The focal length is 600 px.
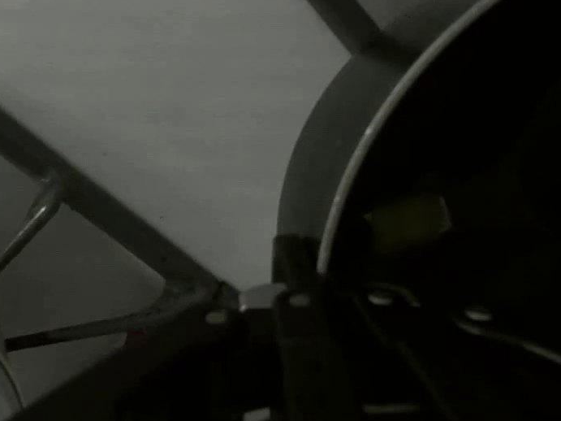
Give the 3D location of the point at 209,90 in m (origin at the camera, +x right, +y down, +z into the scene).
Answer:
(-0.036, -0.061, 0.298)

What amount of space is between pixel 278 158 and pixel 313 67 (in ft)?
0.168

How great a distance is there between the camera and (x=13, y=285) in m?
0.314

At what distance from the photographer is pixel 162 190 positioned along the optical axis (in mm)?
313

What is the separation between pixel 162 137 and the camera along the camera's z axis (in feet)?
0.986

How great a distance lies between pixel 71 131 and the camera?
28.4 cm

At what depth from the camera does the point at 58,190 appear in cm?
27.6

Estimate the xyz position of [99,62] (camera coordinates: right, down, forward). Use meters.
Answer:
(-0.086, -0.071, 0.274)

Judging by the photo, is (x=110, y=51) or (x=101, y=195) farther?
(x=101, y=195)

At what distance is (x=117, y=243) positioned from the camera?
31.9 cm

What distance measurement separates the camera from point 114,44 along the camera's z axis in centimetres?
27.3

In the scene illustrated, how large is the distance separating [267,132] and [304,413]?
0.240 metres

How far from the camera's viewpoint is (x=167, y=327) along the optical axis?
117mm

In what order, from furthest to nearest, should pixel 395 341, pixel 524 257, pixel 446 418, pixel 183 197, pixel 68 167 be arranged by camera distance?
1. pixel 183 197
2. pixel 68 167
3. pixel 524 257
4. pixel 395 341
5. pixel 446 418

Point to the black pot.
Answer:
[459,109]

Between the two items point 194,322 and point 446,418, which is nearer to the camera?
point 446,418

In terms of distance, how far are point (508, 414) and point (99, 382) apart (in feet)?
0.210

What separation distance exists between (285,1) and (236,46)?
32 mm
